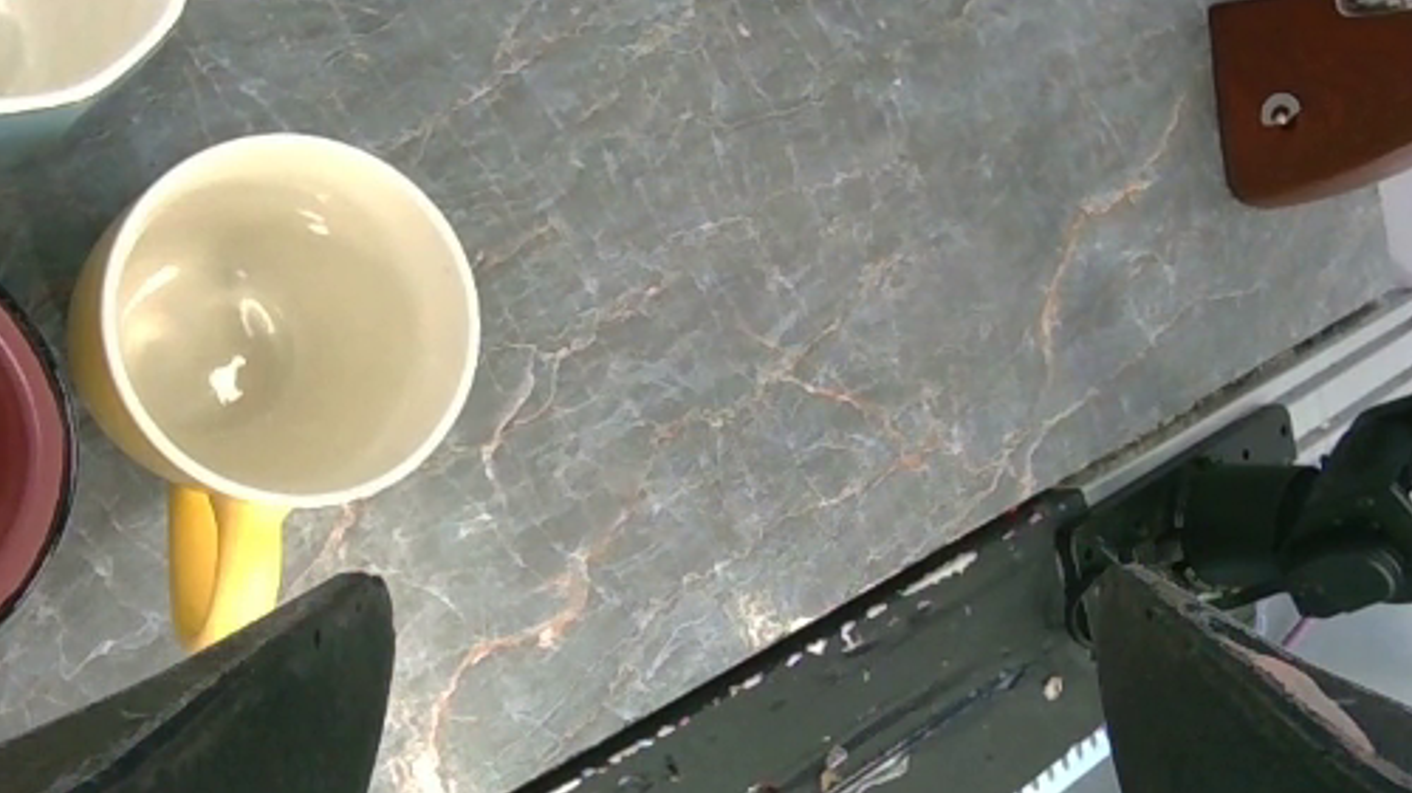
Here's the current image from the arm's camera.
Ignore everything else; how wide is the yellow mug @ (272, 311), in centimetres? Roughly is fine. Leave out the unit. -> 8
At what distance from the camera does the yellow mug @ (272, 311) appear, in centimetres? Roughly is fine. Leave out the unit. -> 35
